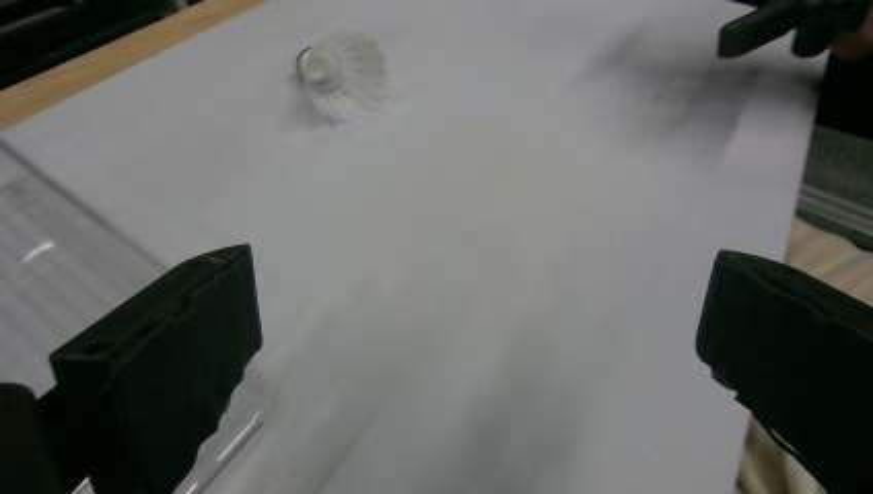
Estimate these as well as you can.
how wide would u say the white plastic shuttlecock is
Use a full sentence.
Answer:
To fit around the white plastic shuttlecock, the fingers should spread 6.5 centimeters.
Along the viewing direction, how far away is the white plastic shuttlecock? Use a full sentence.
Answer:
The range from the camera to the white plastic shuttlecock is 35.2 centimeters.
